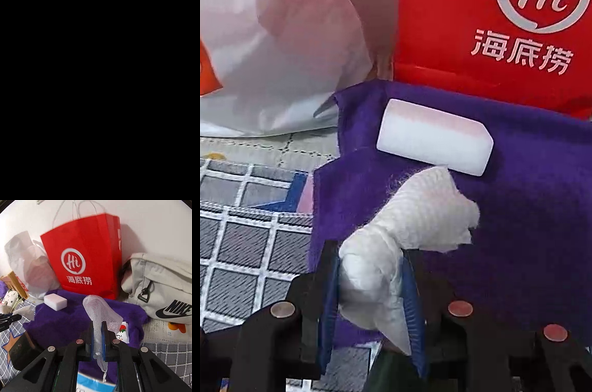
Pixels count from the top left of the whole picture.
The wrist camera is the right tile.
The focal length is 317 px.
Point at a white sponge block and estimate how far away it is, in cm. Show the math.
Location: (434, 145)
Edge pixels: (381, 122), (491, 152)
Span in the image = √((491 − 381)² + (152 − 122)²) = 114 px
Actual span ≈ 8.1 cm
Distance = focal length × actual span / span in the image = 317 × 8.1 / 114 = 22.5 cm
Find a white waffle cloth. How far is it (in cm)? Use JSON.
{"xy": [415, 218], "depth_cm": 12.3}
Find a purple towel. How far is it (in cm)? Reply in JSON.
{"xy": [554, 213], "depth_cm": 24.5}
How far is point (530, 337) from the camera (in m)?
0.066
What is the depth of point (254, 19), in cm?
15.7
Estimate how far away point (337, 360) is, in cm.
17.8
